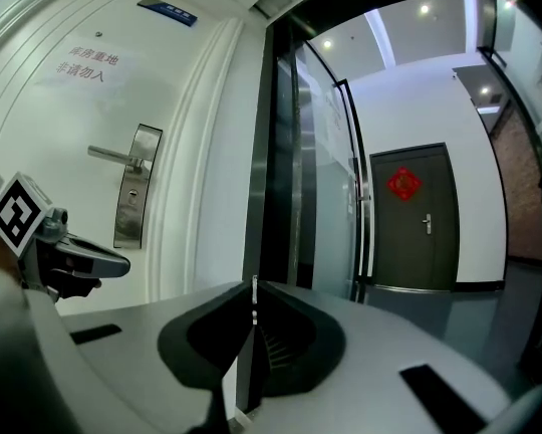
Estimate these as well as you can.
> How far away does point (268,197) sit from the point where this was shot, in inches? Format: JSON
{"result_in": 18.7}
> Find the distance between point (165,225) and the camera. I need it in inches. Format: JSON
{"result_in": 12.6}
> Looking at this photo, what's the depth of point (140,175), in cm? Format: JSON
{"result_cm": 29.1}
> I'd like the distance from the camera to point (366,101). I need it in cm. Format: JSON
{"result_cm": 254.5}
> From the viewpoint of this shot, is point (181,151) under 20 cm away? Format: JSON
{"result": false}
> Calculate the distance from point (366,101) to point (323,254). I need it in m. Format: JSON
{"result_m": 3.788}
